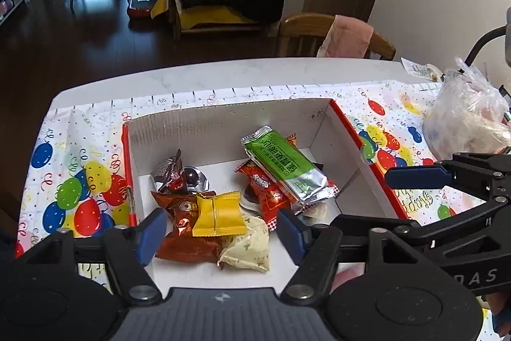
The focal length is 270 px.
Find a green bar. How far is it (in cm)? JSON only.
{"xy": [282, 161], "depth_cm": 31.3}
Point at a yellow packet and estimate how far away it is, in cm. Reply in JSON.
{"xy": [219, 215], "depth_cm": 28.0}
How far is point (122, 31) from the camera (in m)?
2.11
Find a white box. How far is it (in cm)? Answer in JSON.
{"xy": [225, 125], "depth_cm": 34.3}
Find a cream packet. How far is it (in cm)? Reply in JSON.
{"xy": [249, 247], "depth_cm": 27.3}
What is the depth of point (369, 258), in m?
0.07
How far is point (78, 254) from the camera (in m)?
0.08
